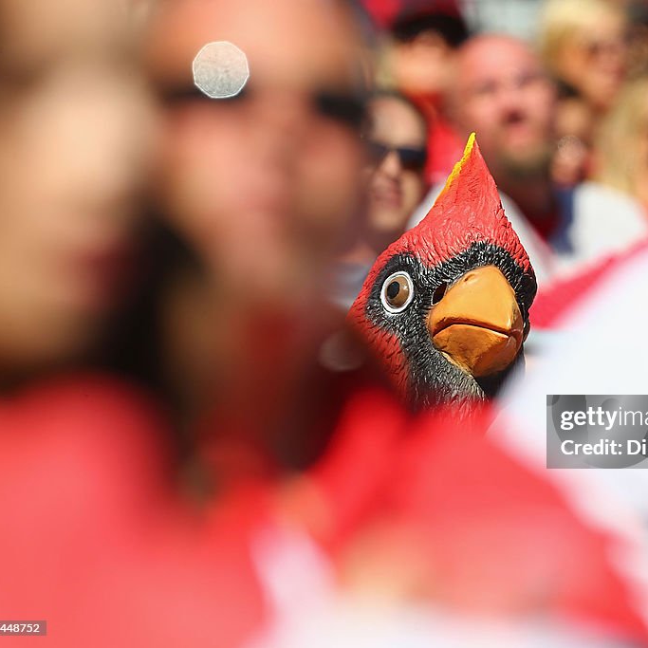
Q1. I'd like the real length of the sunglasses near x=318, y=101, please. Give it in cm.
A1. 14.0 centimetres end to end.

